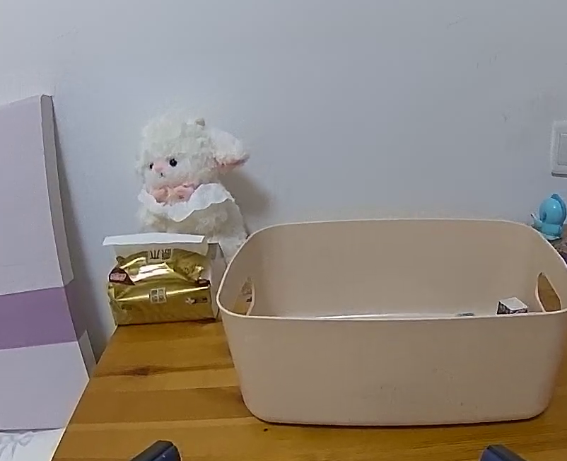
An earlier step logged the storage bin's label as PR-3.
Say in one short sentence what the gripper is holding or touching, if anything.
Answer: The gripper does not appear to be holding or touching anything.
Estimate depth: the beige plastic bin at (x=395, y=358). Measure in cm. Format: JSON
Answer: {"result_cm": 37.0}
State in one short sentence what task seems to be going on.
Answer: The robot seems to be putting items into or taking them out of a container on a wooden table.
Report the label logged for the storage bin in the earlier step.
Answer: PR-3
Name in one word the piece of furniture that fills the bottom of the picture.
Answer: Table
